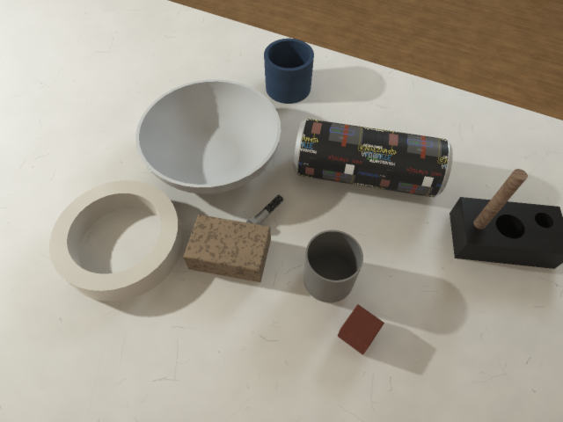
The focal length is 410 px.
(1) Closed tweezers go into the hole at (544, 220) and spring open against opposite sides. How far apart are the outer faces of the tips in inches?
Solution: 0.6 inches
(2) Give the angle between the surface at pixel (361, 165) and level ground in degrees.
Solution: 58 degrees
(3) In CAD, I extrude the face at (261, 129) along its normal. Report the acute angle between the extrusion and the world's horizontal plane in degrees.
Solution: 43 degrees
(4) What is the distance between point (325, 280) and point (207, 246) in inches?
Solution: 4.0 inches
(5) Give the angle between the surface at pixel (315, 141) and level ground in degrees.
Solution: 25 degrees
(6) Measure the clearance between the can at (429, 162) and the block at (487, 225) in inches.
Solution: 0.6 inches
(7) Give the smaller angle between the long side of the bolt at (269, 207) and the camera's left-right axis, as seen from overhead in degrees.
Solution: 49 degrees
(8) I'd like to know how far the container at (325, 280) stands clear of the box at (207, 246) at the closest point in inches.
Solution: 1.3 inches
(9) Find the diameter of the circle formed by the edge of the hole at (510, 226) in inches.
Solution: 0.9 inches
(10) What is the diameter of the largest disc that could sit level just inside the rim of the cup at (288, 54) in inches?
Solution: 1.7 inches
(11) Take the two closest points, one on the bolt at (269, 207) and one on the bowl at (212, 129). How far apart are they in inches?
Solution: 1.0 inches
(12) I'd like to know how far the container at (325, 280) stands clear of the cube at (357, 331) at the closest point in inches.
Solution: 0.5 inches
